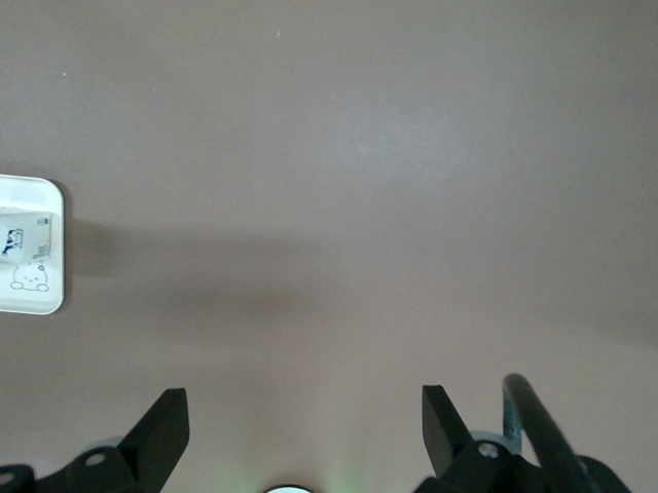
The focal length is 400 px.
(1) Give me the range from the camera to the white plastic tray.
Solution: 61.8 cm.
